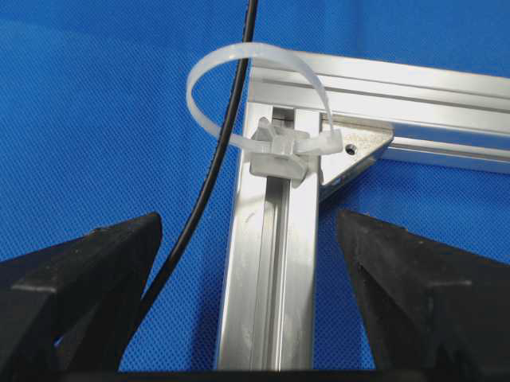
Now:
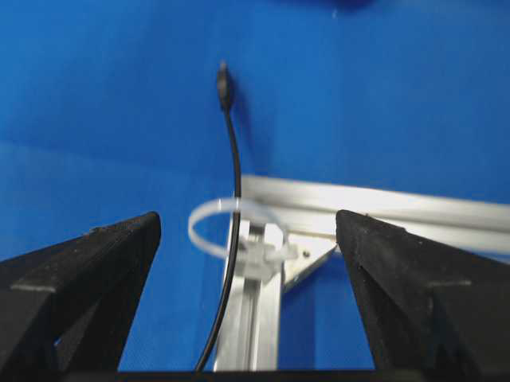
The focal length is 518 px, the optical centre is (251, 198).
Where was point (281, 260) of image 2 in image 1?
[318, 155]
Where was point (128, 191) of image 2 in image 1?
[111, 74]
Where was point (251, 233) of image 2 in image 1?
[275, 118]
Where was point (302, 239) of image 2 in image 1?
[345, 131]
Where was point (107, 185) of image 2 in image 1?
[83, 66]
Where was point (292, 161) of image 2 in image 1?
[326, 42]
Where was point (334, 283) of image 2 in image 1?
[382, 193]
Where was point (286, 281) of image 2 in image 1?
[324, 184]
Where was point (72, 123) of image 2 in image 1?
out of view
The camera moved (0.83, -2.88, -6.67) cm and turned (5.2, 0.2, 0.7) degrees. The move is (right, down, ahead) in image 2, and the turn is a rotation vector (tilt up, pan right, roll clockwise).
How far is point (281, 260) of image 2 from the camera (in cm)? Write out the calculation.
Same point in image 1: (318, 155)
Lens distortion: small
With the camera's turn undone = (318, 155) rotated by (-5.2, -0.2, -0.7) degrees = (316, 201)
Parallax in y = 201 - 260 = -59 px
Pixels from centre = 201 - 198 = 3 px
Depth = (focal length * move down - pixels from centre * move ahead) / parallax = (518 * (-2.88) - 3 * (-6.67)) / (-59) = (-1491.84 - (-20.01)) / (-59) = -1471.83 / (-59) = 24.9 cm
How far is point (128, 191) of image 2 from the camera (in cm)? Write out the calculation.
Same point in image 1: (111, 74)
Lens distortion: small
With the camera's turn undone = (111, 74) rotated by (-5.2, -0.2, -0.7) degrees = (110, 124)
Parallax in y = 124 - 191 = -67 px
Pixels from centre = 124 - 198 = -74 px
Depth = (focal length * move down - pixels from centre * move ahead) / parallax = (518 * (-2.88) - (-74) * (-6.67)) / (-67) = (-1491.84 - 493.58) / (-67) = -1985.42 / (-67) = 29.6 cm
